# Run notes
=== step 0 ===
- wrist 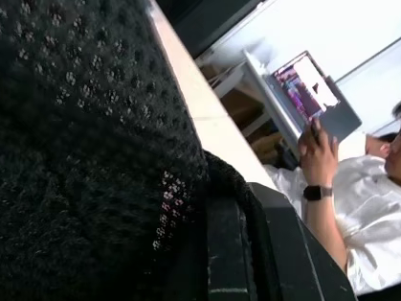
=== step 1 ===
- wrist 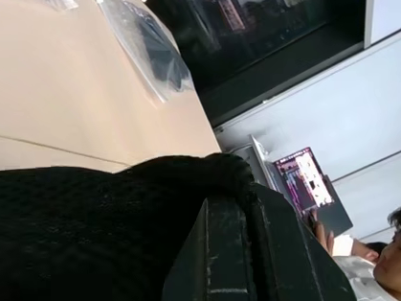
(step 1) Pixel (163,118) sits 53 centimetres from the camera.
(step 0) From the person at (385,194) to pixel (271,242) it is 97 centimetres.
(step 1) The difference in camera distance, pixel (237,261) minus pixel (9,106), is -19 centimetres.
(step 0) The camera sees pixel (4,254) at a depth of 8 centimetres.
